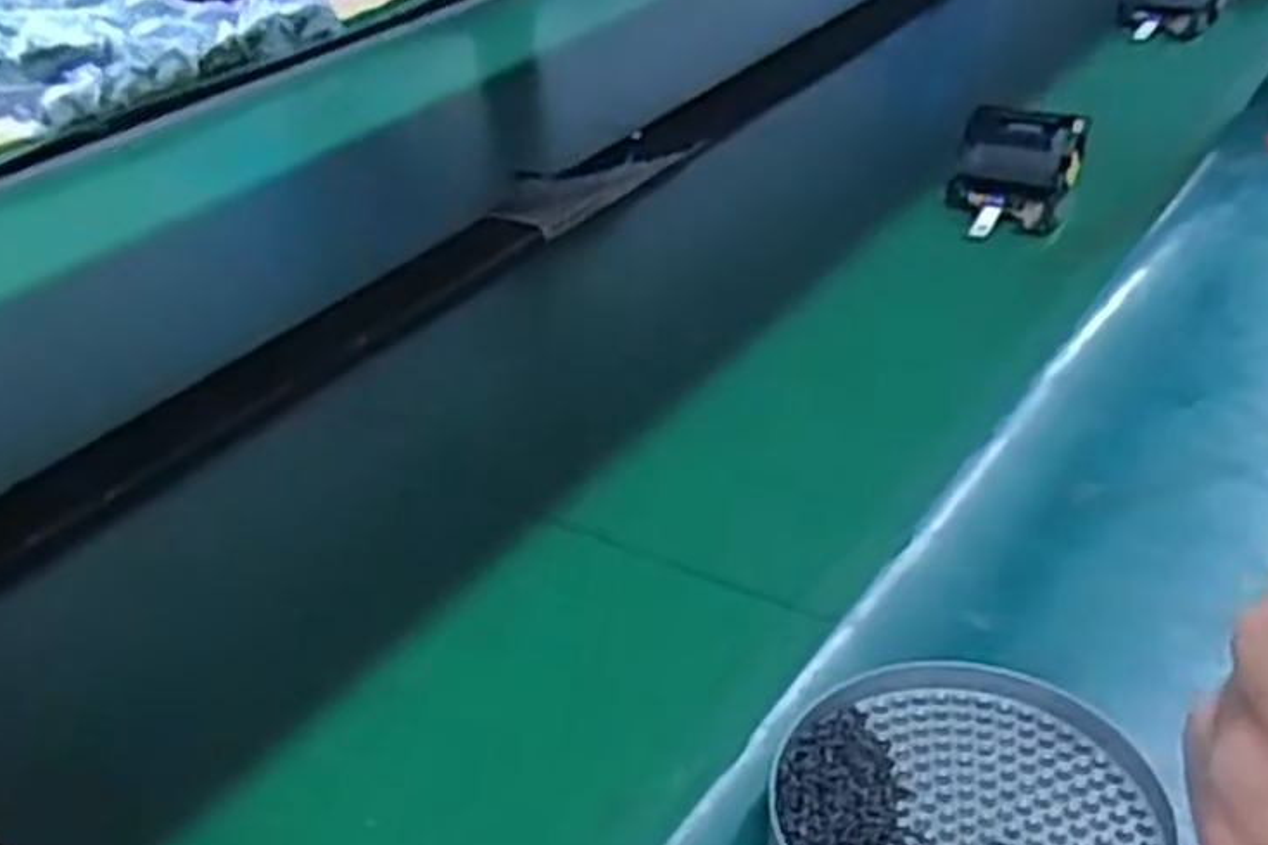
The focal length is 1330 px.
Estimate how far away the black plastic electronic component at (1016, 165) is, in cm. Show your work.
Endpoints: (952, 172), (1080, 172)
True size ≈ 7.5 cm
Size in pixels = 1080 - 952 = 128 px
Distance = focal length * true size / size in pixels = 1330 * 7.5 / 128 = 77.9 cm
